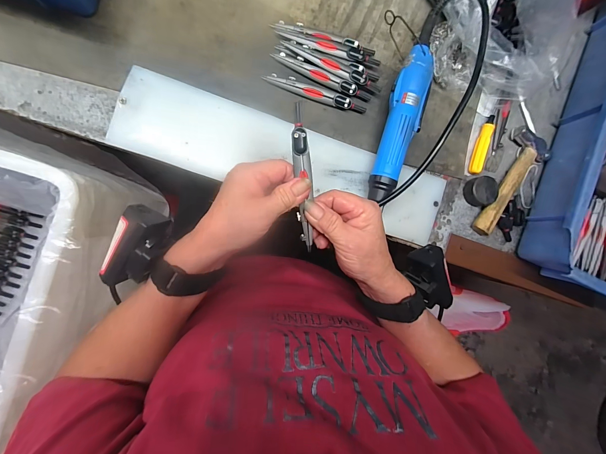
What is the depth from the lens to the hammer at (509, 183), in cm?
39.0
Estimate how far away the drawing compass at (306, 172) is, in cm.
25.6
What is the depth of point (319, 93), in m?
0.343
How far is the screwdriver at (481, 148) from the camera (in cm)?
38.8
